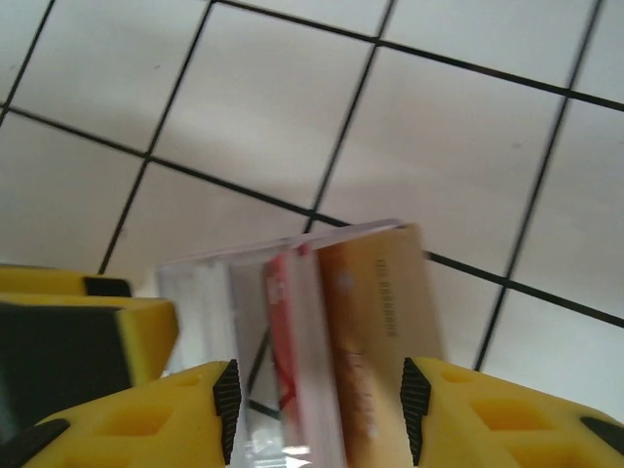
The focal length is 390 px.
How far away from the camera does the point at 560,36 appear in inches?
7.61

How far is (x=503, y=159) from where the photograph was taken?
0.624ft

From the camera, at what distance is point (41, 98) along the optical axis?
22.8 centimetres

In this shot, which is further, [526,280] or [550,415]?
[526,280]

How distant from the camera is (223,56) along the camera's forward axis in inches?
8.49

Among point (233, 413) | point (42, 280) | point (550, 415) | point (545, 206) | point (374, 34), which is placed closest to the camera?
point (550, 415)

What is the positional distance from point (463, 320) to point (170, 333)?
0.435 ft

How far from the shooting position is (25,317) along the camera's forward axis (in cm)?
10.1

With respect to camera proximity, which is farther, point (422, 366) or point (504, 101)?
point (504, 101)

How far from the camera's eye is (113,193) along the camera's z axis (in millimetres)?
215

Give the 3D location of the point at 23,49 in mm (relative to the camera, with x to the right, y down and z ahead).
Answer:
(-176, -115, 233)

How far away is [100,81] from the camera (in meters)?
0.22

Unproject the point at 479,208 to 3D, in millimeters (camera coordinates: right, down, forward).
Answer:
(83, -15, 189)

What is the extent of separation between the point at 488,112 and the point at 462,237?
2.57 inches

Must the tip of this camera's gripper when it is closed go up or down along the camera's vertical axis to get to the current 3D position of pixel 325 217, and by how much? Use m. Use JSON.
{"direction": "up", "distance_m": 0.045}

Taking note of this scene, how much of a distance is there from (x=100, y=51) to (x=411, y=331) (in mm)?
236

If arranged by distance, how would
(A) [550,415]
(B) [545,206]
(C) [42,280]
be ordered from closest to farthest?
(A) [550,415], (C) [42,280], (B) [545,206]

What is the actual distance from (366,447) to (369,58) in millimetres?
184

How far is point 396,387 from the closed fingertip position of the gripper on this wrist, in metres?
0.04

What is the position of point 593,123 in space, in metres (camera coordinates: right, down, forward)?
(0.138, -0.056, 0.187)

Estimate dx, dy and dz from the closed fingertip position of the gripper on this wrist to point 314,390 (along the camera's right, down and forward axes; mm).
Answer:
(-1, 14, 30)

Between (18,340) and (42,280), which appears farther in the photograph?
(42,280)

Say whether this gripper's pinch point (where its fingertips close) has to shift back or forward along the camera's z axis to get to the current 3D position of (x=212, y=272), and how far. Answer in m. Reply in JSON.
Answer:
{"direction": "forward", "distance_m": 0.051}

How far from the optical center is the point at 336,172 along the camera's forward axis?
0.20 m

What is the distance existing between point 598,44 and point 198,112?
209 millimetres

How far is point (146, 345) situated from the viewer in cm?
12.9

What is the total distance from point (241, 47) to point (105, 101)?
8.5cm
